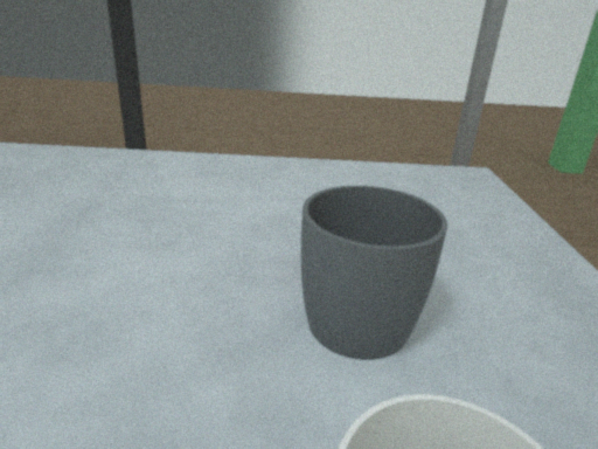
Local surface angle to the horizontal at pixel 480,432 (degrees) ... 89
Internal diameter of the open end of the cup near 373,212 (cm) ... 7.8
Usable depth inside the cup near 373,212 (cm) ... 8.0
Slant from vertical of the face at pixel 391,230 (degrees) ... 3
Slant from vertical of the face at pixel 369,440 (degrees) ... 1
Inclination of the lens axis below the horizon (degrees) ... 27
